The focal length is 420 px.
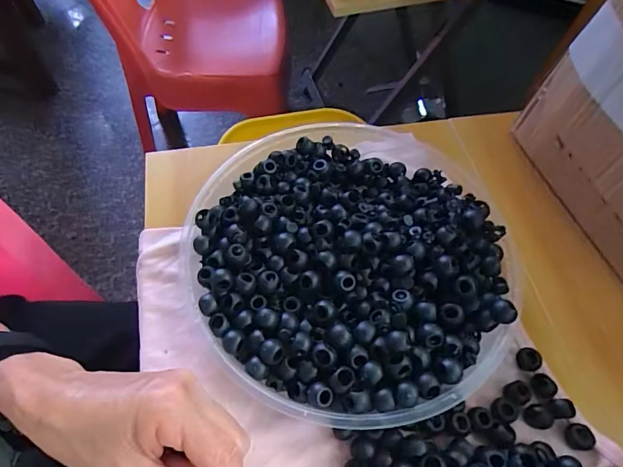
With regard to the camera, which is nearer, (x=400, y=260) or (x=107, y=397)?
(x=107, y=397)

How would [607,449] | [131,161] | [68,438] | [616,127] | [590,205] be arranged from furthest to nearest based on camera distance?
[131,161], [590,205], [616,127], [607,449], [68,438]

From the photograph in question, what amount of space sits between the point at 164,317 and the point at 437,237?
0.206 metres

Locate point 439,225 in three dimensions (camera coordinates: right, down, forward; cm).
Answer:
(9.2, -0.6, 31.2)

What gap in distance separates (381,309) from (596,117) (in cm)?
21.2

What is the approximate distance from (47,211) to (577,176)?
1001 millimetres

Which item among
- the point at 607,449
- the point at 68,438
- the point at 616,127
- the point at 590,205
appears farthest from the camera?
the point at 590,205

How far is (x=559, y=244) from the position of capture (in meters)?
0.389

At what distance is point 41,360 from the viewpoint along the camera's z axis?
25.3cm

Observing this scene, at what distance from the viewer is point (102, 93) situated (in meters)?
1.139

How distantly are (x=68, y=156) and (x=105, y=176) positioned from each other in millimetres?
122

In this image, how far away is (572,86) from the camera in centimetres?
33.9

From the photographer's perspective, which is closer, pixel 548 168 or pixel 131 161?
pixel 548 168

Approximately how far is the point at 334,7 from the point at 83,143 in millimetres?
806

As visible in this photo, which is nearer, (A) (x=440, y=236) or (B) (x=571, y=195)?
(A) (x=440, y=236)

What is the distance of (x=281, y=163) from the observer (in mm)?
346

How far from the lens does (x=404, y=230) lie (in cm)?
31.0

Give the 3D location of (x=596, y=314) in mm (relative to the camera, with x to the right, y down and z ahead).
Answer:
(220, 63, 344)

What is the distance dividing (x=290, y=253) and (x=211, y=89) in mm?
545

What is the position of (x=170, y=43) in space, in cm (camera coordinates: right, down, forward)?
(-29.1, -39.0, 85.1)

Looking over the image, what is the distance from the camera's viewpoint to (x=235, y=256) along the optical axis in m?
0.298

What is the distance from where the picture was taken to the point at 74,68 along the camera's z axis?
1.172m

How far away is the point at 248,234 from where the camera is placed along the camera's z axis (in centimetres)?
31.2
